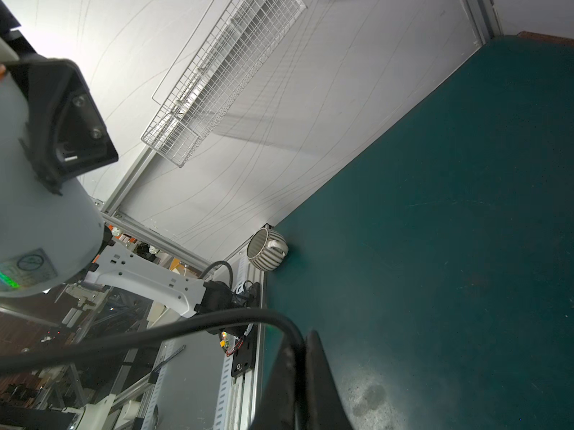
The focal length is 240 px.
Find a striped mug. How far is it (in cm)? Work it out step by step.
Location: (267, 247)
Edge pixels: (255, 266), (278, 233)
Size in the image = sqrt((278 - 255)^2 + (266 - 233)^2) = 40 px
Real size ≈ 9.7 cm
Depth = focal length * real size / size in the image = 240 * 9.7 / 40 = 58.2 cm
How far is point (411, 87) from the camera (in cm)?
60.0
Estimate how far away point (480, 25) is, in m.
0.531
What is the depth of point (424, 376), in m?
0.295
